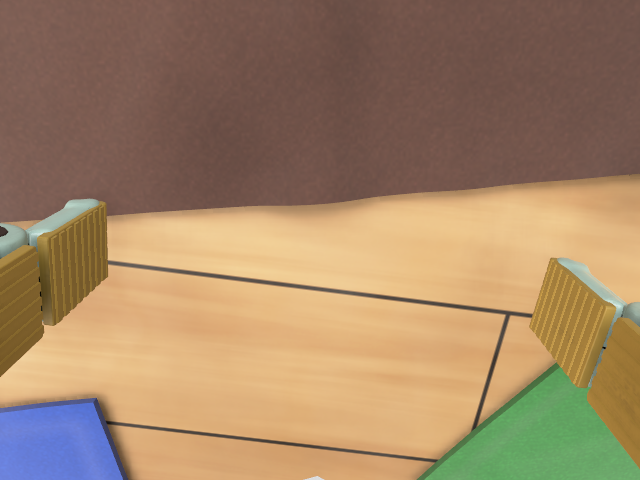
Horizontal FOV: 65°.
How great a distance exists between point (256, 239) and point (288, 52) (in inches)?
3.44

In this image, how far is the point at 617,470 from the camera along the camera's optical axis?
28.6 centimetres

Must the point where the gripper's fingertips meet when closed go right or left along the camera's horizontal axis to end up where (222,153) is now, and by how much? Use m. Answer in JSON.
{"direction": "left", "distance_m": 0.046}

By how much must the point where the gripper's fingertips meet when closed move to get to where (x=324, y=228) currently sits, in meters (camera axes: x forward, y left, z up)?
(0.037, 0.000, 0.016)

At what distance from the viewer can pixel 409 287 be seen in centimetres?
25.2

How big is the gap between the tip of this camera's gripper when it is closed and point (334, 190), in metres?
0.037

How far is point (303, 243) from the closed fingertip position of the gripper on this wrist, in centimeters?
4.2

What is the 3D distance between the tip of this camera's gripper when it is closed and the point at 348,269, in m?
0.046

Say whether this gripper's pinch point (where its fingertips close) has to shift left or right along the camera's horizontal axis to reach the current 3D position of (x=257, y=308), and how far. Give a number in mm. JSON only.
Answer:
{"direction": "left", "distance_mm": 34}

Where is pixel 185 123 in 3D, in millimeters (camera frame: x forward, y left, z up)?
(222, 59, 51)

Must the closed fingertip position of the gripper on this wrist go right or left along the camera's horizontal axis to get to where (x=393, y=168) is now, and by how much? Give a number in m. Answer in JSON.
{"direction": "right", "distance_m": 0.031}

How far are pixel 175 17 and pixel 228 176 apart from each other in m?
0.069

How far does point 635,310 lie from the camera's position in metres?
0.160

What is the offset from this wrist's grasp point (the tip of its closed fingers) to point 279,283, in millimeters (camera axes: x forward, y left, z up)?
(48, 23, -11)

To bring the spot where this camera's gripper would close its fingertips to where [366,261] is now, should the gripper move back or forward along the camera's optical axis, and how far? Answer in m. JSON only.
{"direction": "forward", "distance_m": 0.043}

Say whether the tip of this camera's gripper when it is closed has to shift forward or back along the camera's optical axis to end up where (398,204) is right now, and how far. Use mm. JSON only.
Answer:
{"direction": "forward", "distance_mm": 32}

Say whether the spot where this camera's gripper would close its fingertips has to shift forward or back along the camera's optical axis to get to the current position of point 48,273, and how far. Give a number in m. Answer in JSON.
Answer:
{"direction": "back", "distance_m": 0.044}

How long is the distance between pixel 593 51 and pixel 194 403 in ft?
0.851

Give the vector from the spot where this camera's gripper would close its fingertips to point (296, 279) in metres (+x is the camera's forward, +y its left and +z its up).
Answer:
(0.047, 0.014, -0.009)

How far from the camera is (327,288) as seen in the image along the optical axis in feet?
0.832
